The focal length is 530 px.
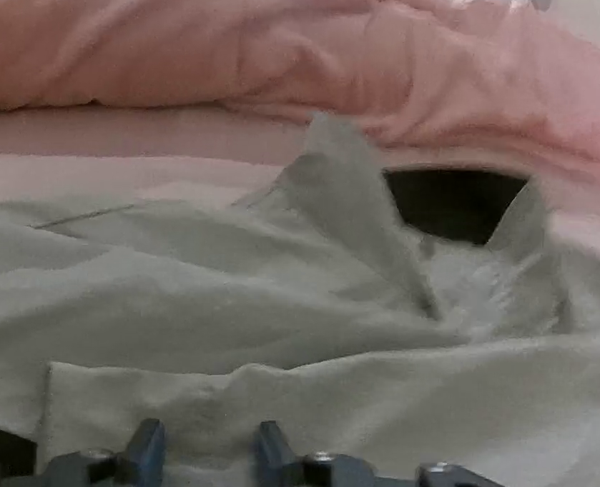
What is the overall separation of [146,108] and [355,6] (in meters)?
0.240

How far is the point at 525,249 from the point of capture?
324 mm

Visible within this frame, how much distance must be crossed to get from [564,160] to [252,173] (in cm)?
42.1

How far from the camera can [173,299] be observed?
0.194 m

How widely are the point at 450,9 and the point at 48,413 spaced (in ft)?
2.246

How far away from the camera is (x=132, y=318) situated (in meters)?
0.185

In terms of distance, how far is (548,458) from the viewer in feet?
0.616

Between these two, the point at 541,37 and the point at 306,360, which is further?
the point at 541,37

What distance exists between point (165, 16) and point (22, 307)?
316mm

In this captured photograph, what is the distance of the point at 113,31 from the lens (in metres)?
0.392

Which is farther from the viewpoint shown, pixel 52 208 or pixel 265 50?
pixel 265 50

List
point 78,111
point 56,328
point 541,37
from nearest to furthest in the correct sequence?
point 56,328
point 78,111
point 541,37

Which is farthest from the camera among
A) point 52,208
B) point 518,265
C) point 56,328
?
point 518,265

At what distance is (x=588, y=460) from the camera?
193 mm

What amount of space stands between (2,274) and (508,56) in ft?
2.013

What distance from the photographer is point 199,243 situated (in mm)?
246

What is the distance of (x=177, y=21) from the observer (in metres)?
0.412

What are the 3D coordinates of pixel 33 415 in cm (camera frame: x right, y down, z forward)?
(-8.2, 5.3, 14.4)

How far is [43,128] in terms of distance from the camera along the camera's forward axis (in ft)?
1.268

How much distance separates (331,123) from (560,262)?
0.165m

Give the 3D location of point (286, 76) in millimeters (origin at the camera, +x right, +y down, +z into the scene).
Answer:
(-9, -156, 481)

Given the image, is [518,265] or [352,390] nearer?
[352,390]

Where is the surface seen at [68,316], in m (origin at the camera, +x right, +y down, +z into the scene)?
(-0.083, 0.026, 0.177)
